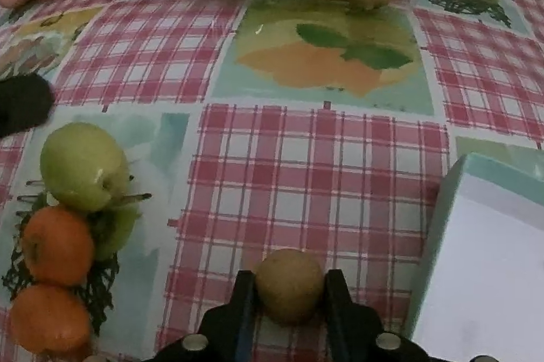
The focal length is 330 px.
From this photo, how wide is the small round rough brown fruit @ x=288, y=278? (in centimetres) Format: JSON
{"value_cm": 2}
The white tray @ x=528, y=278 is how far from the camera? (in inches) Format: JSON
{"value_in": 5}
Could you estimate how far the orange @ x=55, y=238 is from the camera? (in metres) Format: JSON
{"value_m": 0.11}
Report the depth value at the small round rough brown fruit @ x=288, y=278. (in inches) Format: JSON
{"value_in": 4}
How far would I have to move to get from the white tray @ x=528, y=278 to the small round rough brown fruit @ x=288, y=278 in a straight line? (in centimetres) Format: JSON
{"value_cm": 11}
